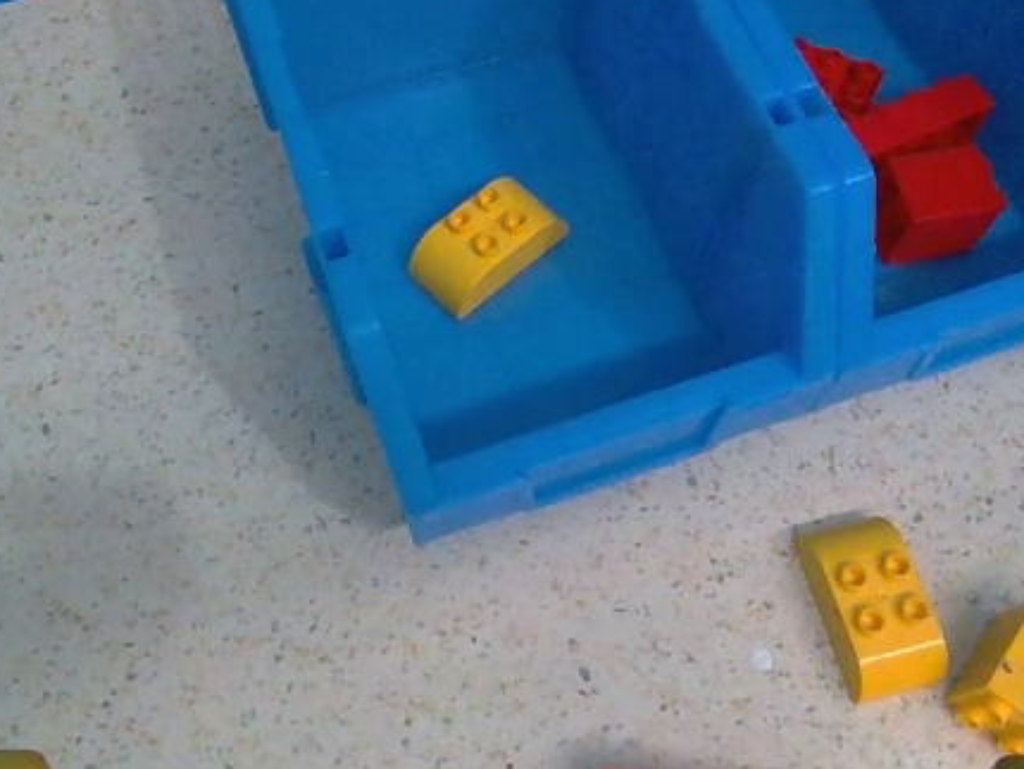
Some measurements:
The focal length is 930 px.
Prompt: In image pixel coordinates, with x growing rightward, does the yellow brick at [868, 586] have a smaller x value than the small yellow lego at [496, 234]?
Response: no

Prompt: Exchanging the yellow brick at [868, 586] with the small yellow lego at [496, 234], does the yellow brick at [868, 586] travel toward the image's left or right side?
Response: left

